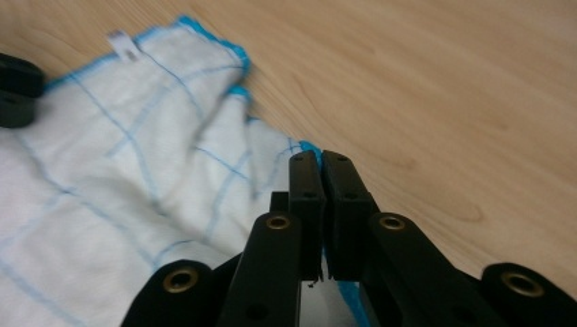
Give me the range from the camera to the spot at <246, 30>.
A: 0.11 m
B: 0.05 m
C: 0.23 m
C
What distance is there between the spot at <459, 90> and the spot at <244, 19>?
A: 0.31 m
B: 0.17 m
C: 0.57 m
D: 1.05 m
B
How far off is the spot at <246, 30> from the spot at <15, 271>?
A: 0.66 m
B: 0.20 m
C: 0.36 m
B
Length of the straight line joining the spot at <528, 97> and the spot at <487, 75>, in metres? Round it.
0.03 m.
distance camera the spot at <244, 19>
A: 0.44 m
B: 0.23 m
B
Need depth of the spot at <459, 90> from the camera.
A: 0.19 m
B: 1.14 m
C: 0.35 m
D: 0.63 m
A
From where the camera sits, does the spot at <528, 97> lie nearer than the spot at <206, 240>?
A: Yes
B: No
B
